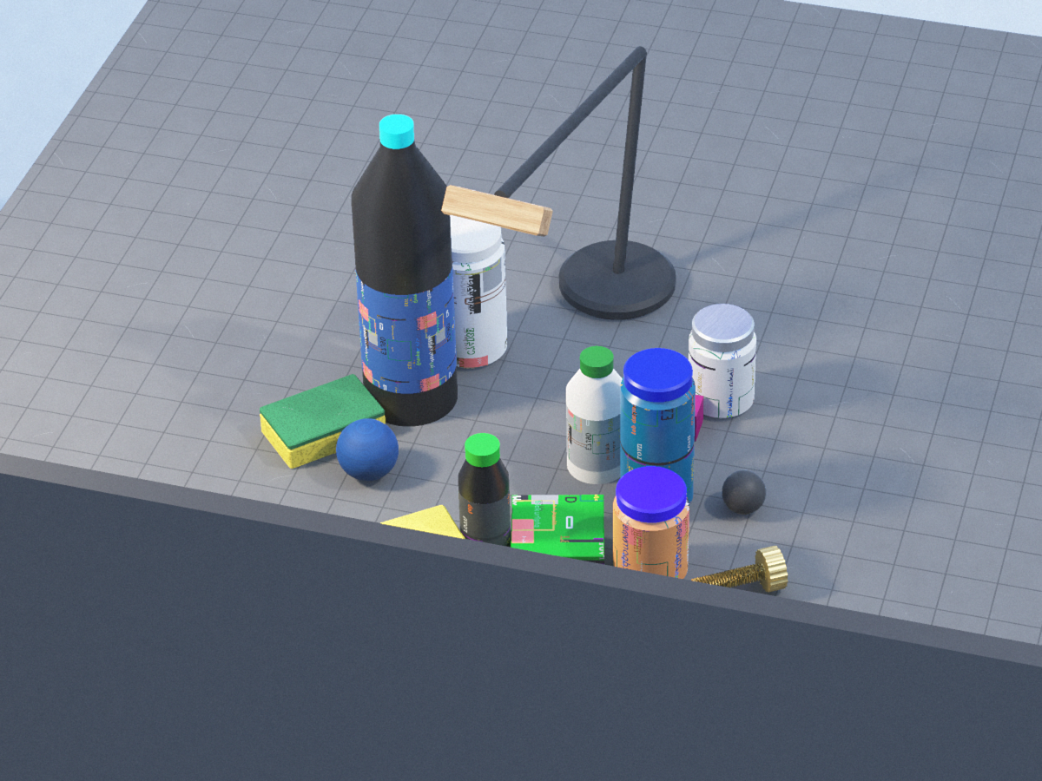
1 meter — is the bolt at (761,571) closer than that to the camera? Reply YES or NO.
NO
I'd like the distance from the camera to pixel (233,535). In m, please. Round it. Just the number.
2.2
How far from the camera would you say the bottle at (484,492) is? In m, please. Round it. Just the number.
2.7
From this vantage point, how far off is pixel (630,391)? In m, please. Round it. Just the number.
2.8
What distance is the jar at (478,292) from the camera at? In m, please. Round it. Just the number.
2.9
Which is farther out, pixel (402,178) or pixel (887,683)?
pixel (402,178)
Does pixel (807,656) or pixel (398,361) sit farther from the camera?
pixel (398,361)
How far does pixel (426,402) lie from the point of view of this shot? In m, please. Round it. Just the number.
2.9
